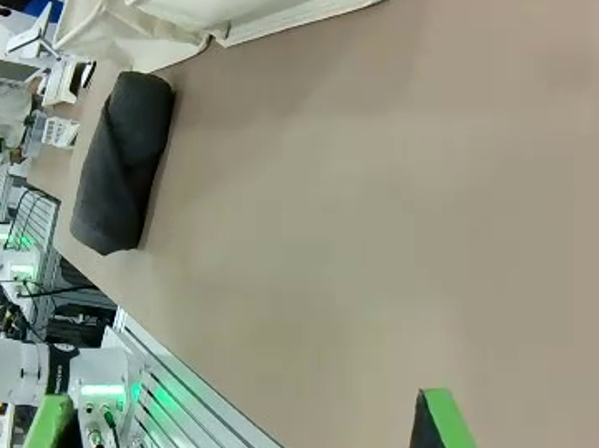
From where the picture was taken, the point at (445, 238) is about 12.8 inches away.
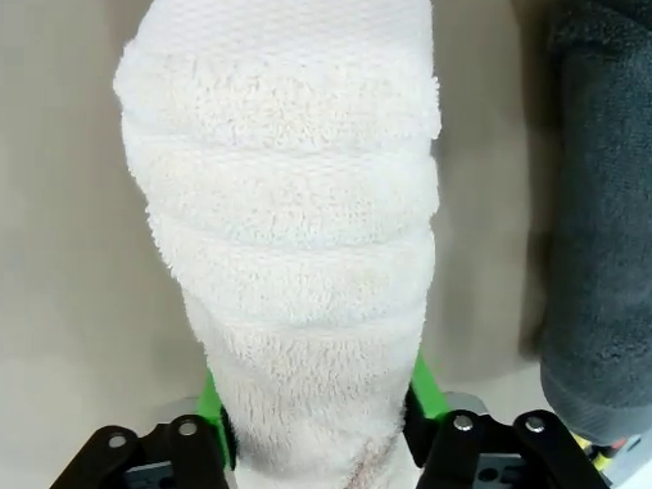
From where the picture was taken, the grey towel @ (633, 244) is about 6.0 inches away.
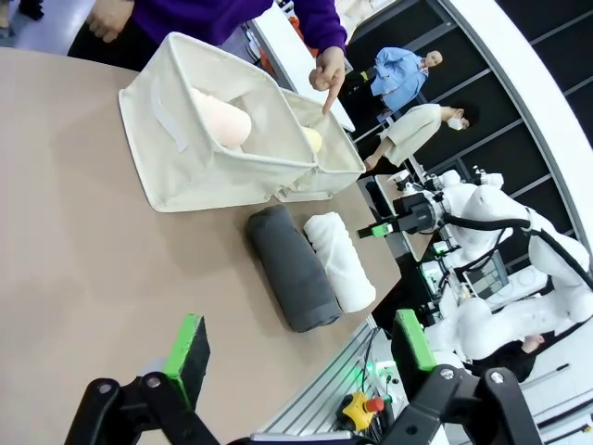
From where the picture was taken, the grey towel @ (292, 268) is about 20.0 inches away.
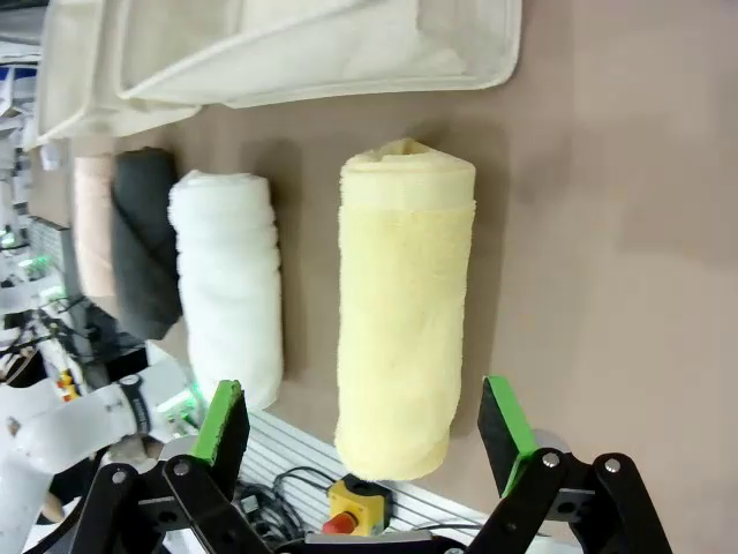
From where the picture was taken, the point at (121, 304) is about 16.8 inches away.
